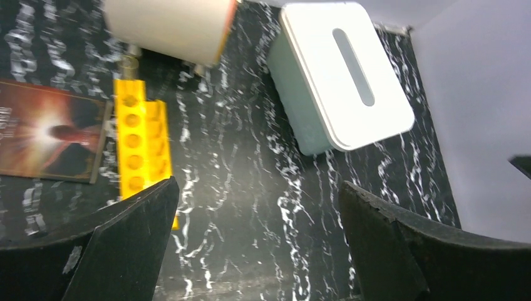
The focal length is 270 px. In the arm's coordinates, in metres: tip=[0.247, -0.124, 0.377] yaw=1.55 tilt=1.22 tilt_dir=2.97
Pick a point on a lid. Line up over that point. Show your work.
Lid: at (360, 100)
Spot straight below the gripper: (179, 222)
Gap right in the image ≈ 0.280 m
Gap up in the image ≈ 0.213 m
Image right, in the arm's axes = (cos(yaw), sin(yaw)) = (cos(1.55), sin(1.55)) = (0.021, 1.000)
Image up, in the arm's axes = (-sin(yaw), cos(yaw)) = (-1.000, 0.021)
Move = gap right × image right + gap up × image up = 0.280 × (0.021, 1.000) + 0.213 × (-1.000, 0.021) = (-0.207, 0.284) m
Goal = tip + move = (0.247, -0.124) + (-0.207, 0.284) = (0.040, 0.160) m
Length of the move = √((-0.207)² + 0.284²) = 0.351 m
Lined up to begin with (within 0.02 m)? 0.351 ≥ 0.02, so no
